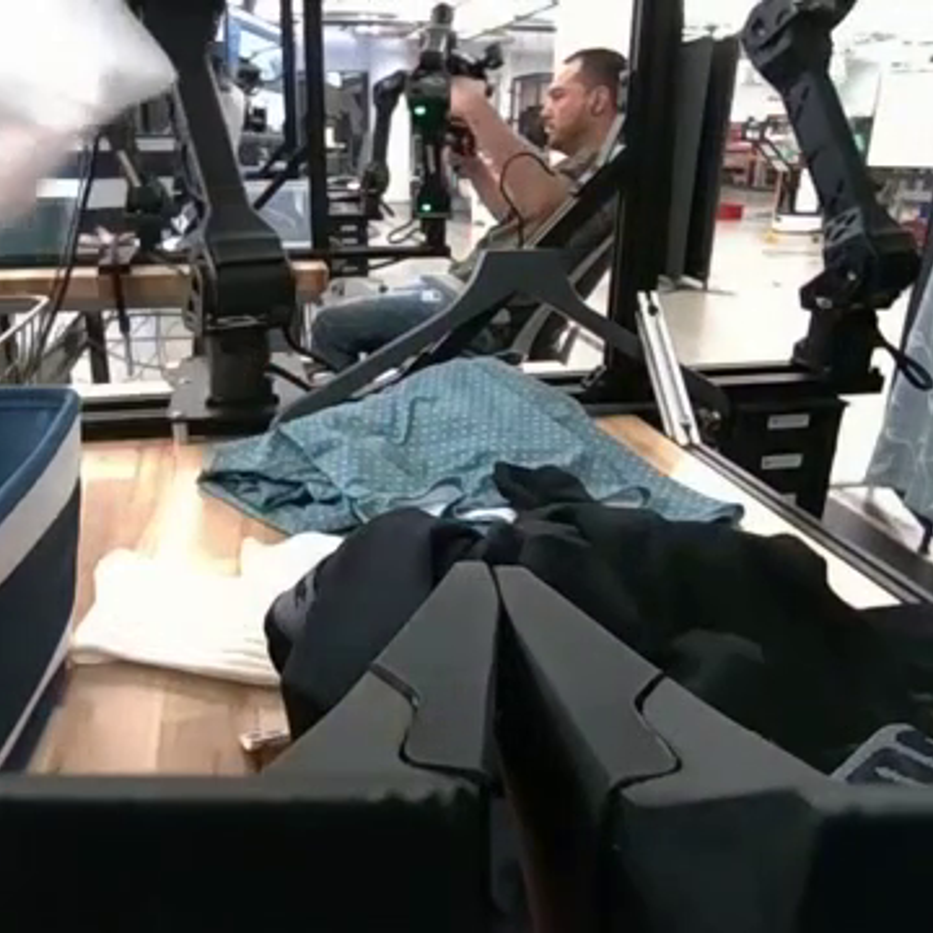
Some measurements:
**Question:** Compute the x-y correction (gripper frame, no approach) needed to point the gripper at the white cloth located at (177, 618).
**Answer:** left by 15.4 centimetres / down by 19.6 centimetres

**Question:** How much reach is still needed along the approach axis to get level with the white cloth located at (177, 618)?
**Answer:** 34.5 centimetres

